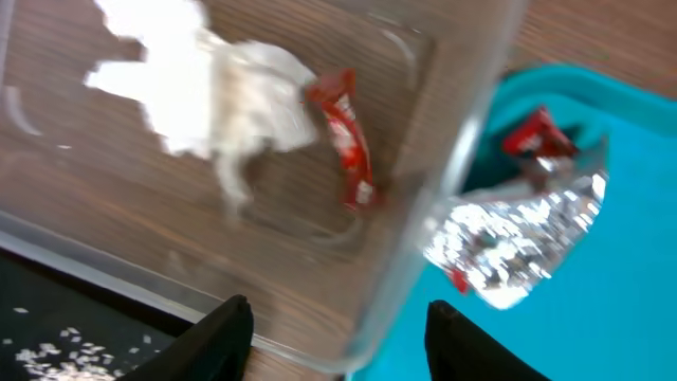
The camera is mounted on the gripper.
fingertips to the small red sauce packet seen at (330, 91)	16.0 centimeters
the crinkled silver foil wrapper distance from fingertips	13.5 centimeters
